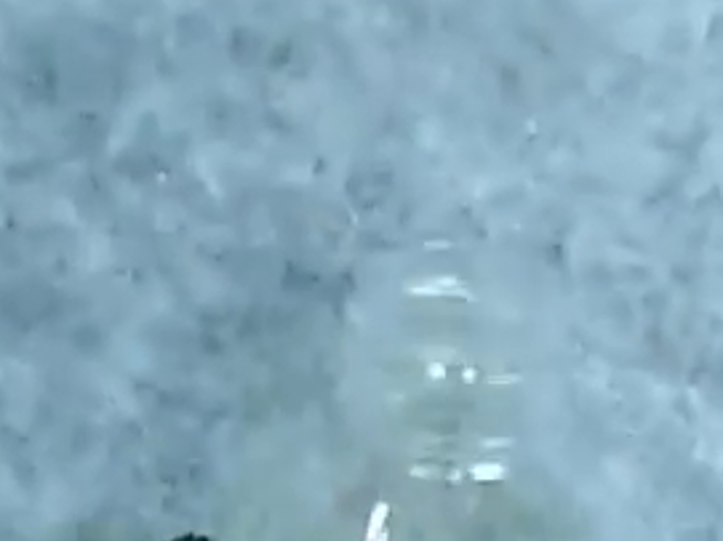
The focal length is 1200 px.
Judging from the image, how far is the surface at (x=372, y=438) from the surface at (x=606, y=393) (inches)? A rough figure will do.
Roughly 1 inch in a straight line.
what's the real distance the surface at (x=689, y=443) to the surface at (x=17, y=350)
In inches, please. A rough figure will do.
They're about 3 inches apart.
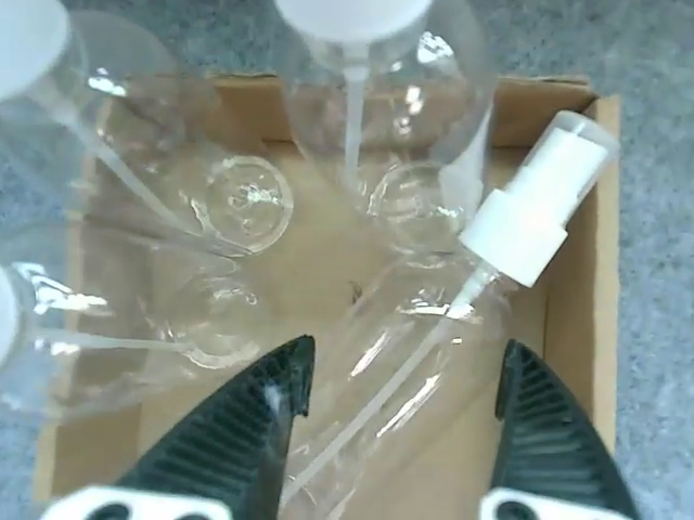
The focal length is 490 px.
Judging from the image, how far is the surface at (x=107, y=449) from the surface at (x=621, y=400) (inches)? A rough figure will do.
Roughly 7 inches in a straight line.
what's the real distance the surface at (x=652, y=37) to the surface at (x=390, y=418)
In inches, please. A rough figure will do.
They're about 6 inches apart.
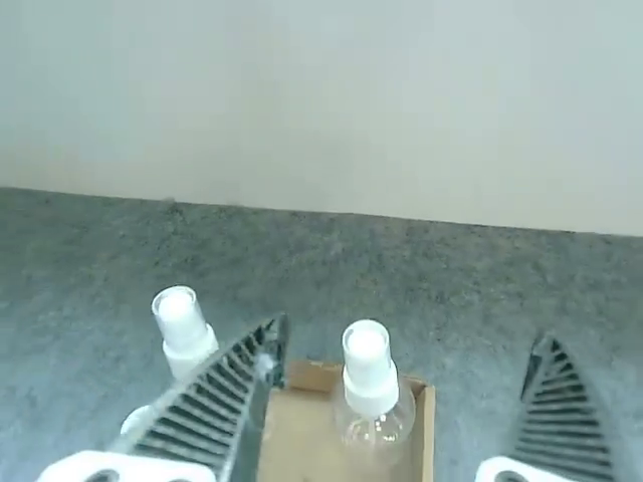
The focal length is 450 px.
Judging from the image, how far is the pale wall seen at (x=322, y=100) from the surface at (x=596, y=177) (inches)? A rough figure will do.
Roughly 8 inches in a straight line.
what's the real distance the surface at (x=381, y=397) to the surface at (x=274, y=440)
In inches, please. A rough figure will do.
They're about 5 inches apart.
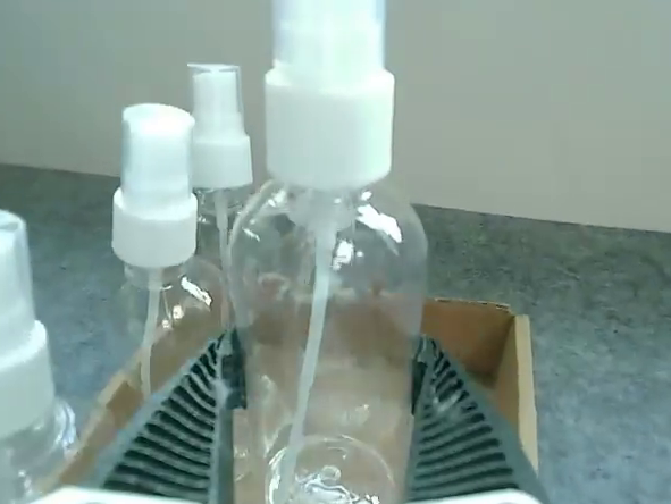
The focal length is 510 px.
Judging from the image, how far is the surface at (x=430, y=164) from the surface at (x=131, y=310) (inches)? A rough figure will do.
Roughly 10 inches in a straight line.
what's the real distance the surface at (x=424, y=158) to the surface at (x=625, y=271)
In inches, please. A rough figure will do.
They're about 6 inches apart.
